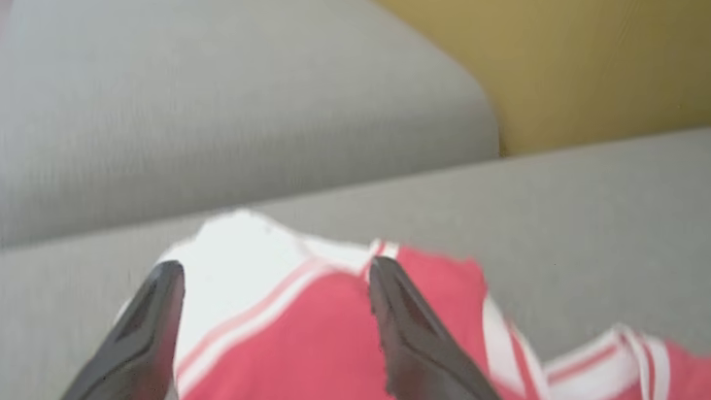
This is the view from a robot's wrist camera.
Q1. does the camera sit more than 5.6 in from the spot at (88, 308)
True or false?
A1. True.

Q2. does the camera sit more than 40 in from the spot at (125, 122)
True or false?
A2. False.

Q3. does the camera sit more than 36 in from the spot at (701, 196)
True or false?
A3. False.

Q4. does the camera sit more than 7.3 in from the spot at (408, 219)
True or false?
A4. True.

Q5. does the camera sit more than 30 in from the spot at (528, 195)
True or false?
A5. False.

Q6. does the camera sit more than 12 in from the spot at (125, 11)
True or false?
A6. True.

